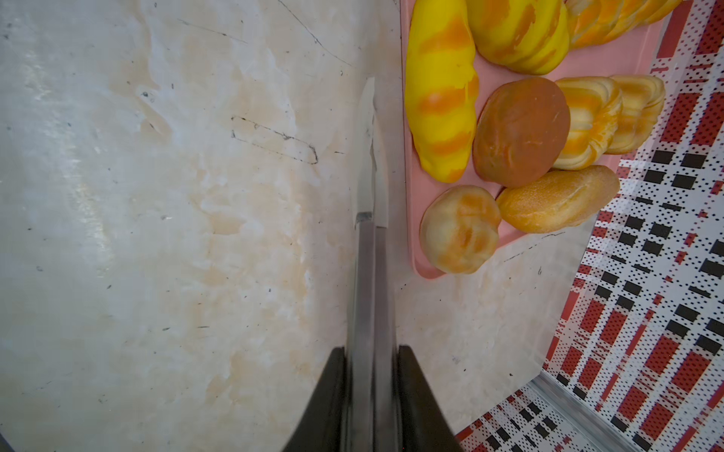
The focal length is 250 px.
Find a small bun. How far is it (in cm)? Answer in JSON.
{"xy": [461, 219], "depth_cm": 21.8}
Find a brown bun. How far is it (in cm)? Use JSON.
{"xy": [524, 124], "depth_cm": 21.0}
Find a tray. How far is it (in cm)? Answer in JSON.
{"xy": [624, 55], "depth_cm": 31.4}
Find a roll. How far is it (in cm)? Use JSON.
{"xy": [592, 95], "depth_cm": 24.0}
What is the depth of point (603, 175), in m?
0.297
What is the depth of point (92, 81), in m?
0.120
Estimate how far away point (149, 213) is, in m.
0.147
